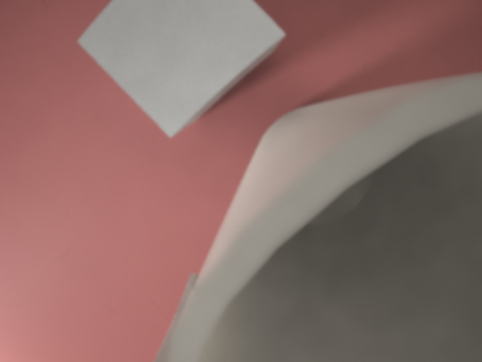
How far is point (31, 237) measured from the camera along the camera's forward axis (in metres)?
0.15

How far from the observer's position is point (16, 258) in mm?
152

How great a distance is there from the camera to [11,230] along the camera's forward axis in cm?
14.6

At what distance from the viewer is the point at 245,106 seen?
12.2cm

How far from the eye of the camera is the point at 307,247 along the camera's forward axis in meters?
0.12

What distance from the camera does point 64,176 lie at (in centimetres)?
13.4

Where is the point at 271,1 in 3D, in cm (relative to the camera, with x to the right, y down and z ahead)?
(1.2, -7.6, 10.8)

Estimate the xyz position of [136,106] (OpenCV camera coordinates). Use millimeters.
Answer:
(-47, -34, 123)

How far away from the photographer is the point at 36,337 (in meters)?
0.18

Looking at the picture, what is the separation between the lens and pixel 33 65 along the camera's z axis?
115mm

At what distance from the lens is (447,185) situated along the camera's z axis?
0.07 meters
